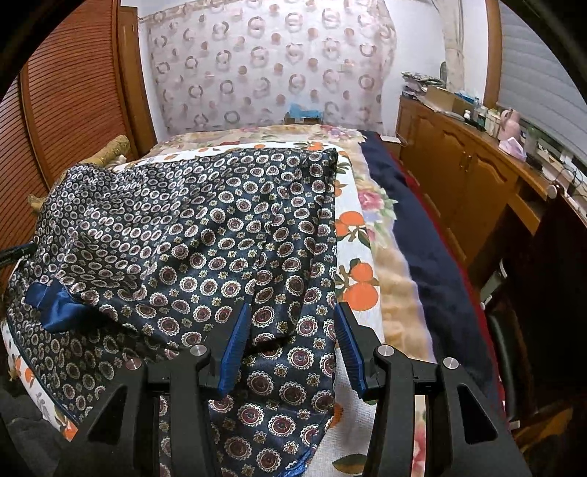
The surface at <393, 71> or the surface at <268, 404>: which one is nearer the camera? surface at <268, 404>
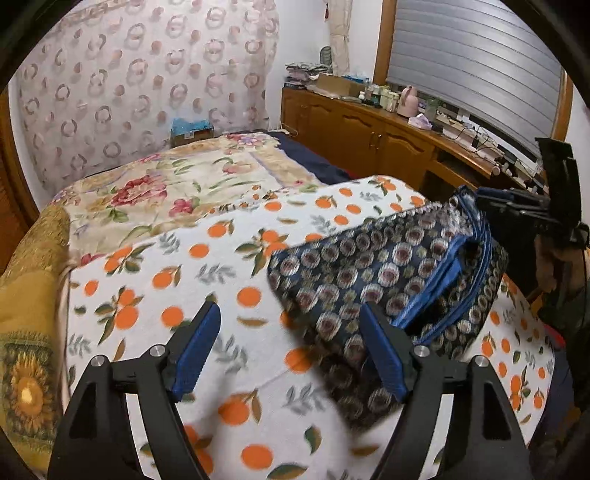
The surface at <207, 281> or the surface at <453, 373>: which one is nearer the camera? surface at <453, 373>
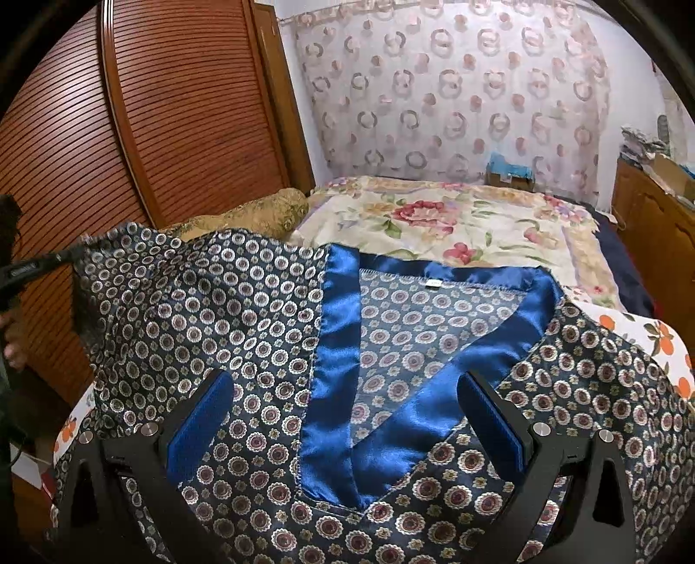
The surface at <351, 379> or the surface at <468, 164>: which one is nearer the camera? surface at <351, 379>
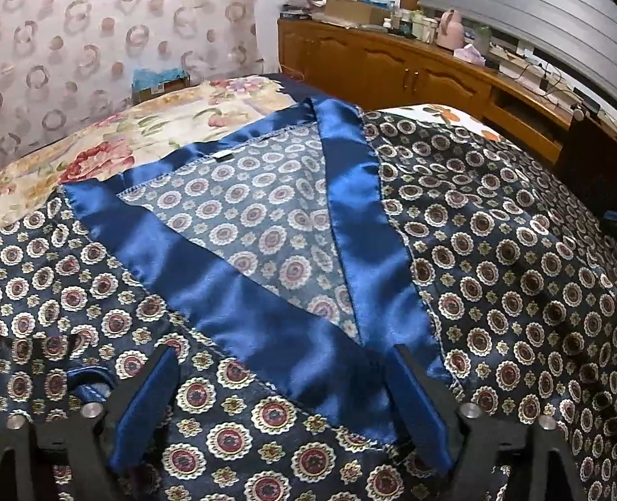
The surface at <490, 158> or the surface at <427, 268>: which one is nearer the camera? surface at <427, 268>
